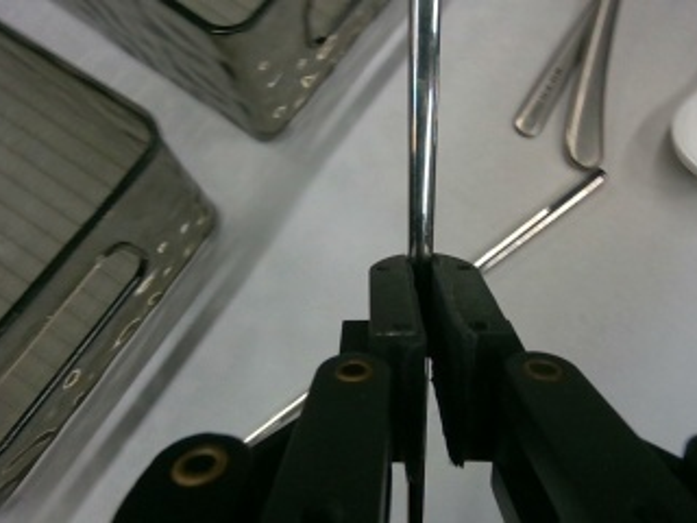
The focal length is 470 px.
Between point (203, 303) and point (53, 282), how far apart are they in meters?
0.076

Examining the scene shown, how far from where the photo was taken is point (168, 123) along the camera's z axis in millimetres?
224

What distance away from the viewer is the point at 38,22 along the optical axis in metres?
0.235

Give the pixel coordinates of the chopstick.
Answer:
[421, 131]

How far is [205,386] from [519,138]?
0.179 meters

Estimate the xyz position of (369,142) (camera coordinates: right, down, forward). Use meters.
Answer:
(0.010, -0.055, 0.220)

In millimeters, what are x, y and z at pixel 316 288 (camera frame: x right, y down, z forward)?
(-13, 12, 207)

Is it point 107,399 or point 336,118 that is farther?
point 336,118

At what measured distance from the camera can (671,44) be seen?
8.99 inches

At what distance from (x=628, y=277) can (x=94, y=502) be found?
0.242 m

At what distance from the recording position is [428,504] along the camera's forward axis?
18.8 centimetres

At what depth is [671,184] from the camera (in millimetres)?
213

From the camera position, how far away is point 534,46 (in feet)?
0.751

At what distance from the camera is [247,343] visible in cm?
20.3

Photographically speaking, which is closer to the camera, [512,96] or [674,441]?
[674,441]

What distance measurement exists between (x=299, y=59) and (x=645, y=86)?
171 mm

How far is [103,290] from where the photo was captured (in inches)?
6.28
